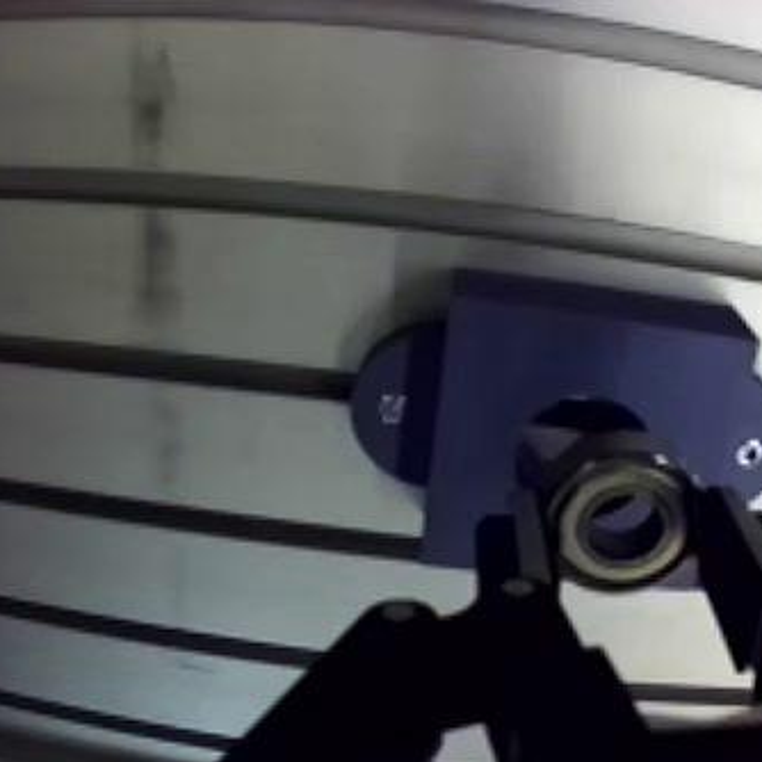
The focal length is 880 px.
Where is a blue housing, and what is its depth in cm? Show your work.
Pixel: (491, 388)
Edges: (358, 444), (755, 347)
Apparent size = sqrt((755 - 358)**2 + (444 - 347)**2) = 409 px
True size ~ 10.5 cm
Depth = focal length * true size / apparent size = 880 * 10.5 / 409 = 22.6 cm
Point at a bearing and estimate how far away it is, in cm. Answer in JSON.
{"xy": [623, 523], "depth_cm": 18.7}
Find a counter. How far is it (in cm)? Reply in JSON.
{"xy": [80, 274], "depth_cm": 22.0}
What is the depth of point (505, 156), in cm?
20.6
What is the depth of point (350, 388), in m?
0.241
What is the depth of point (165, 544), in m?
0.261
